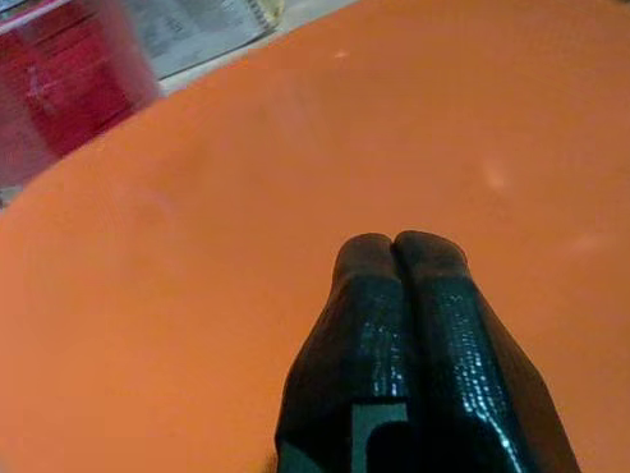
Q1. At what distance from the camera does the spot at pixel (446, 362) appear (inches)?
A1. 2.4

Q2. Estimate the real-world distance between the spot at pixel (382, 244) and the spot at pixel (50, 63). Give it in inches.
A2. 8.2

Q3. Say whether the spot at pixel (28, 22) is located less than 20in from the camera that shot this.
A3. Yes.

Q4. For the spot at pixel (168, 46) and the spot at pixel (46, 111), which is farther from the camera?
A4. spot at pixel (168, 46)

